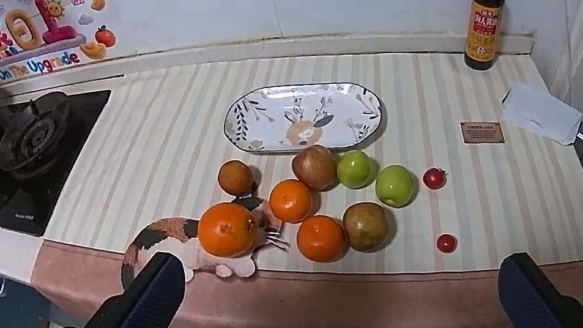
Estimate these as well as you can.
further back: the plate at x=270, y=119 or the brownish fruit at x=366, y=221 = the plate
width (the brownish fruit at x=366, y=221) = 56 mm
